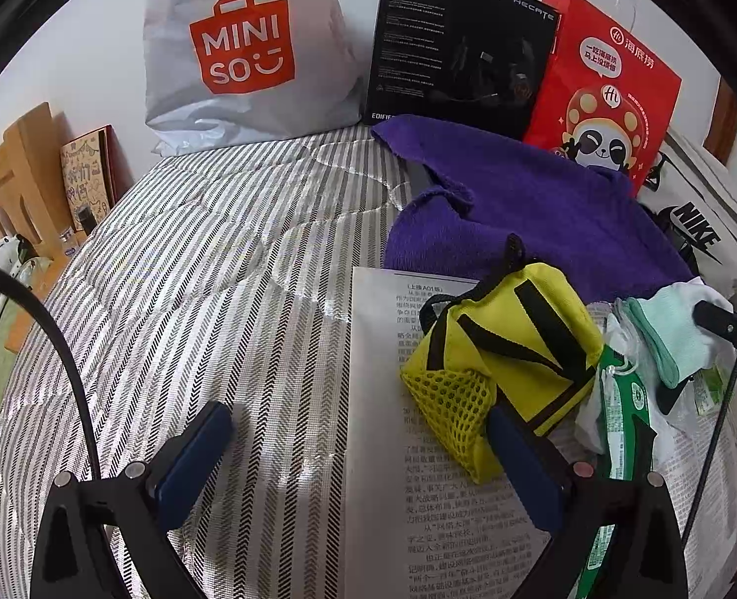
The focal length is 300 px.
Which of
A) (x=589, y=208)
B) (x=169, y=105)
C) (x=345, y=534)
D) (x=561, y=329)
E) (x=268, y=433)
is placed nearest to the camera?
(x=345, y=534)

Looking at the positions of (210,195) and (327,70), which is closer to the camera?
(210,195)

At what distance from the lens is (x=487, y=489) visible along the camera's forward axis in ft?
0.303

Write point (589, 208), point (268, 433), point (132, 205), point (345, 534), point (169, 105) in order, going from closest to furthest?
1. point (345, 534)
2. point (268, 433)
3. point (132, 205)
4. point (169, 105)
5. point (589, 208)

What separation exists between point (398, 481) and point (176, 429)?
0.292 ft

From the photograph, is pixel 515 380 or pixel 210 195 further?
pixel 210 195

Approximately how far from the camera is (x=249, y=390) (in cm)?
11.3

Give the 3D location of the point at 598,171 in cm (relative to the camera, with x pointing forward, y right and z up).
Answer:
(29.6, 31.0, 17.9)

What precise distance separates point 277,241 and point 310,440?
11.7 cm

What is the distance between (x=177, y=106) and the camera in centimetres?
21.9

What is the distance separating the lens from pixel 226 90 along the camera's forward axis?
21.0cm

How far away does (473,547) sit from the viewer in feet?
0.252

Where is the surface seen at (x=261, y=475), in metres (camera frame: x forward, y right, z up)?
(0.091, -0.038, -0.063)

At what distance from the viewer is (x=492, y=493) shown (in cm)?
9.1

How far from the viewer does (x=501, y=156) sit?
0.923 feet

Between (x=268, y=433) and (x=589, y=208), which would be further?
(x=589, y=208)

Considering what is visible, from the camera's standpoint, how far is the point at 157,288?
14.0cm

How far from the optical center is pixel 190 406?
0.339 feet

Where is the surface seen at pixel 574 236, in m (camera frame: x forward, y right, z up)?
(0.220, 0.182, 0.058)

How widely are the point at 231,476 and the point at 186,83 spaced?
1.042 ft

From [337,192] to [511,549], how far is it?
0.776 feet

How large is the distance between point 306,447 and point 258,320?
63 mm

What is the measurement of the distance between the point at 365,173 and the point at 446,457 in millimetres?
221
